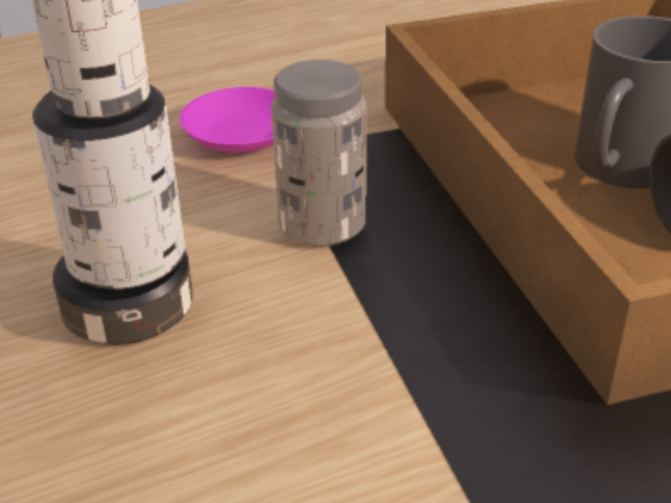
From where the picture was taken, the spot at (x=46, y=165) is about 21.1 inches away.
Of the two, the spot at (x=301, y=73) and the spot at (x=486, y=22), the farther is the spot at (x=486, y=22).
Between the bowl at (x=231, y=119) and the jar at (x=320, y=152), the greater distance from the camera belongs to the bowl.
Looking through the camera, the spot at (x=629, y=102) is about 26.7 inches away.
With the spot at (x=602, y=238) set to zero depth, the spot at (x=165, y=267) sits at -3.4 inches.
